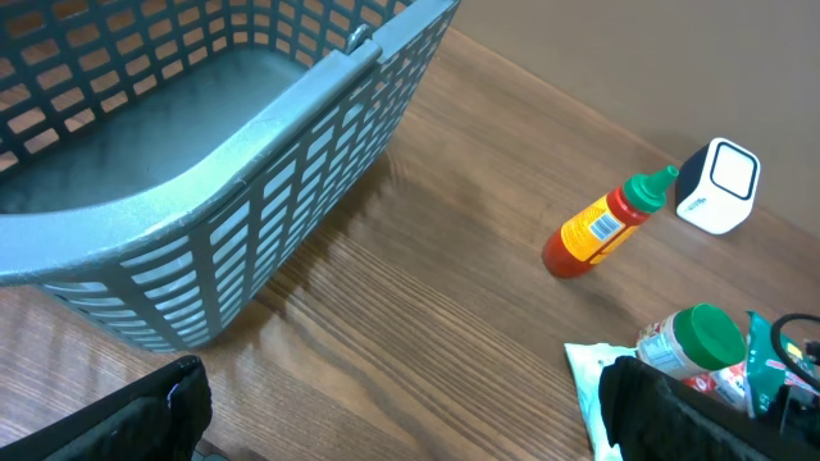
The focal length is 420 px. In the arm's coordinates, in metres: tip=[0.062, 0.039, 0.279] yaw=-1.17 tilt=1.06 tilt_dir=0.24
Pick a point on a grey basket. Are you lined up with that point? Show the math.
Grey basket: pixel (308, 114)
Where the gripper would land, going straight down: below the picture
Offset right in the picture: about -0.036 m
Offset up in the picture: about 0.098 m
Picture right, in the arm's axes = (cos(yaw), sin(yaw)) = (cos(-1.17), sin(-1.17)) = (0.390, -0.921)
Picture up, in the arm's axes = (-sin(yaw), cos(yaw)) = (0.921, 0.390)
Move = offset right * picture right + offset up * picture up = -0.036 * (0.390, -0.921) + 0.098 * (0.921, 0.390) = (0.076, 0.071) m
Goal = tip + move = (0.062, 0.039) + (0.076, 0.071) = (0.138, 0.110) m
Distance to move = sqrt(0.076^2 + 0.071^2) = 0.104 m
Lined up (within 0.02 m)? 0.104 >= 0.02, so no
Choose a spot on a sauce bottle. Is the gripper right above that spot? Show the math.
Sauce bottle: pixel (596, 232)
Where the gripper would land, going straight down: below the picture
Offset right in the picture: about 0.268 m
Offset up in the picture: about 0.222 m
Picture right, in the arm's axes = (cos(yaw), sin(yaw)) = (cos(-1.17), sin(-1.17)) = (0.390, -0.921)
Picture up, in the arm's axes = (-sin(yaw), cos(yaw)) = (0.921, 0.390)
Move = offset right * picture right + offset up * picture up = 0.268 * (0.390, -0.921) + 0.222 * (0.921, 0.390) = (0.309, -0.160) m
Goal = tip + move = (0.062, 0.039) + (0.309, -0.160) = (0.371, -0.121) m
Distance to move = sqrt(0.309^2 + (-0.160)^2) = 0.348 m
Lined up (within 0.02 m)? 0.348 >= 0.02, so no
